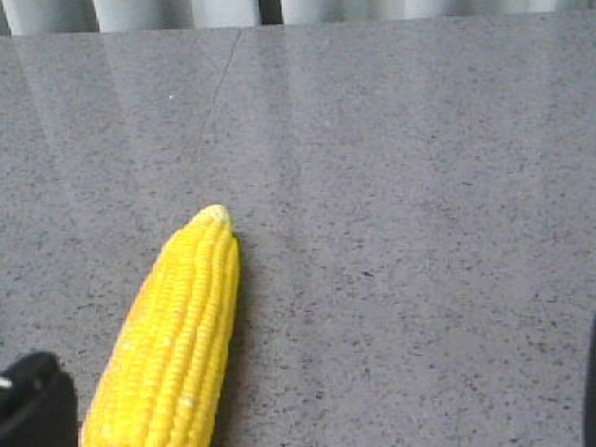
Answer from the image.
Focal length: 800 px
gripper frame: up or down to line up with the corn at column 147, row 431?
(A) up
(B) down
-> (B)
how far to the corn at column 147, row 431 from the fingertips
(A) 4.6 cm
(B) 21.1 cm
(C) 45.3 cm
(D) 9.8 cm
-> (B)
